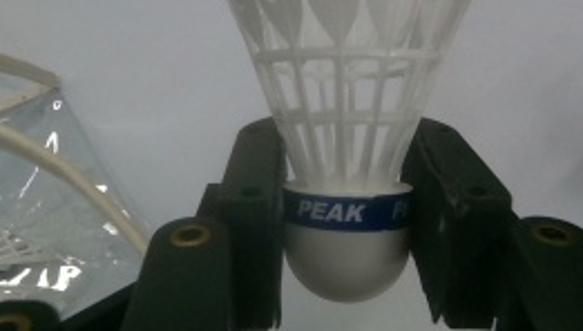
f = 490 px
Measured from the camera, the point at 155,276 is 6.3 cm away.
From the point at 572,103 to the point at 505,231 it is 44.8 cm.
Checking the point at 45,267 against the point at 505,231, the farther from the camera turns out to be the point at 45,267.
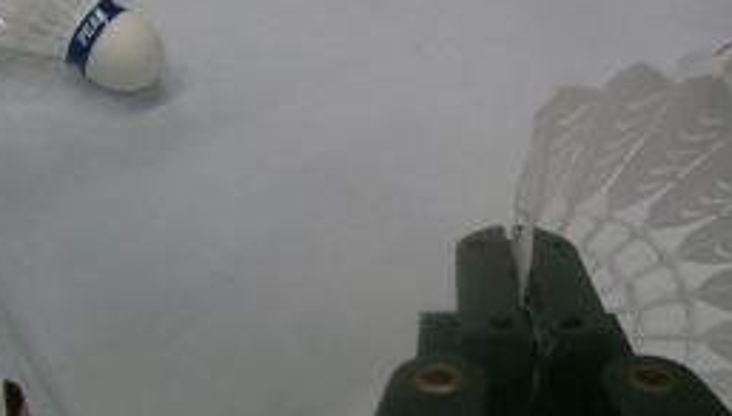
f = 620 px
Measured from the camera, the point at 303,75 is 24.5 cm away.
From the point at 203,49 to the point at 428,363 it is 19.7 cm.
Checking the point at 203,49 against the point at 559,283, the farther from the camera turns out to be the point at 203,49.
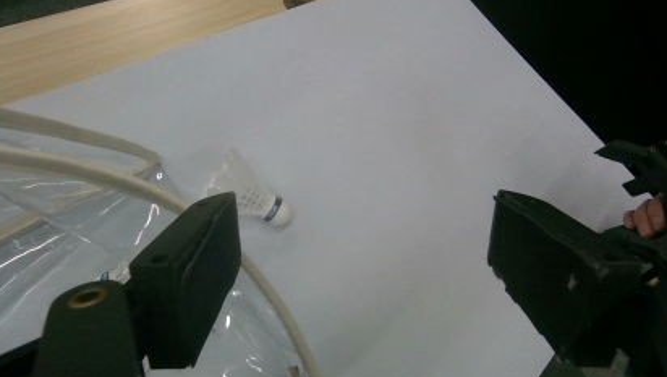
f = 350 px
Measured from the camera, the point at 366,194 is 37.5 cm away.
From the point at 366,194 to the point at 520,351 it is 22.6 cm.
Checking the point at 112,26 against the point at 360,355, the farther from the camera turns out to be the point at 112,26.
